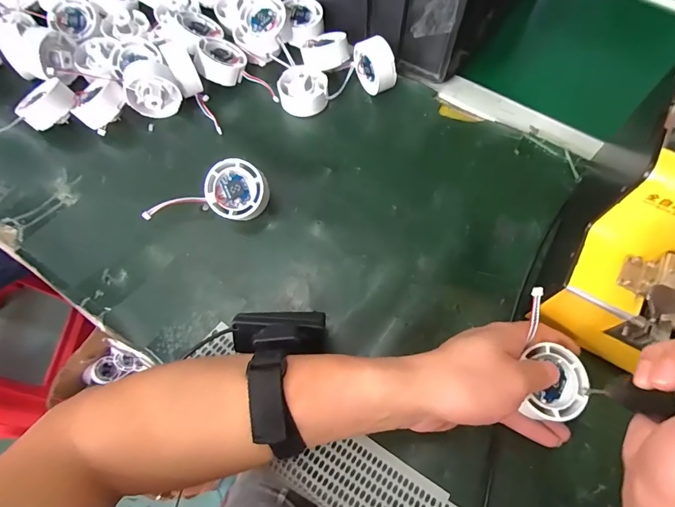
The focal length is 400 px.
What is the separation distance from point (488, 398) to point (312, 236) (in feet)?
0.702

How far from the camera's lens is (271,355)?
0.270 meters

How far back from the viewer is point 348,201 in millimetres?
403

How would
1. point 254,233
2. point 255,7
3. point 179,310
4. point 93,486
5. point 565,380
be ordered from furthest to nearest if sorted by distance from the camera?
point 255,7, point 254,233, point 179,310, point 565,380, point 93,486

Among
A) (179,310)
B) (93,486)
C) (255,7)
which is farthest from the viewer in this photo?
(255,7)

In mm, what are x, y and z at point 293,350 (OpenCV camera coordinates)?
(-31, 68, 279)

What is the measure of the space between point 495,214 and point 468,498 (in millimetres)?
251

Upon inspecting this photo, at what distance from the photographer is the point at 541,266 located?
0.362 metres

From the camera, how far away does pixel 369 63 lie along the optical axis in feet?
1.424

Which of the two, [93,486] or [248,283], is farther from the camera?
[248,283]

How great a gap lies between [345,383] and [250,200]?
19.9 cm

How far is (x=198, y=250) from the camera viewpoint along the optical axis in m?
0.378

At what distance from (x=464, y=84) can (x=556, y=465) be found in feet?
1.308

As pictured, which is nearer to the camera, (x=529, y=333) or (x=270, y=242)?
(x=529, y=333)

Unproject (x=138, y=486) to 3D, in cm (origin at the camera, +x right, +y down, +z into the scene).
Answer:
(-12.6, 14.8, 25.4)

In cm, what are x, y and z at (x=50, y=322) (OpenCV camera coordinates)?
(-88.2, 21.1, 124.3)

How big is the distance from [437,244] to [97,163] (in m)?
0.365

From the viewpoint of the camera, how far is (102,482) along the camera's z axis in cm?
24.7

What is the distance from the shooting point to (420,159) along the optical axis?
16.92 inches

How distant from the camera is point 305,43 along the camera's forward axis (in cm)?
46.1

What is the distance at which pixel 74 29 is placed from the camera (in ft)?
1.553

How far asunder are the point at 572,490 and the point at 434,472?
101mm

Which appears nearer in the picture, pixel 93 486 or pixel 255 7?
pixel 93 486
